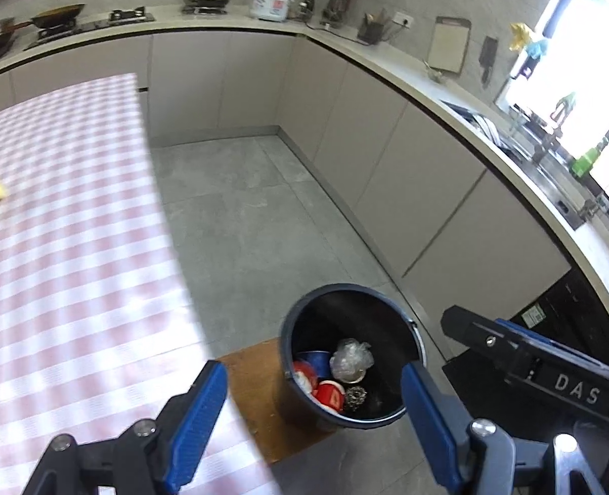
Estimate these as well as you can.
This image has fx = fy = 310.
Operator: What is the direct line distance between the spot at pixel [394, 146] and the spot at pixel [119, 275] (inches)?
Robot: ~48.8 inches
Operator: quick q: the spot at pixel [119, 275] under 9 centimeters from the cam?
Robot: no
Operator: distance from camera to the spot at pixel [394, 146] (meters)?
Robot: ~1.235 meters
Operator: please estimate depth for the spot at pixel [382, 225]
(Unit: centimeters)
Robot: ~142.3 centimeters
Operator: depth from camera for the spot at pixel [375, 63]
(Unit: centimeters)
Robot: ~119.0 centimeters
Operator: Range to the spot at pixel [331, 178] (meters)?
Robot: ~1.683 meters
